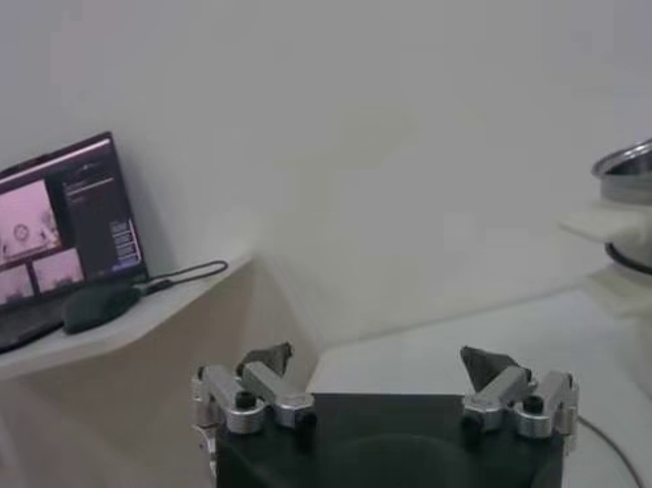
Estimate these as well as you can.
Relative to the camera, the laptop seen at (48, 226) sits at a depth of 0.828 metres.
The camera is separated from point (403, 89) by 0.671 metres.
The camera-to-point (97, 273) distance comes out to 0.806 metres.
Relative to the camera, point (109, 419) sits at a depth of 0.924 metres.
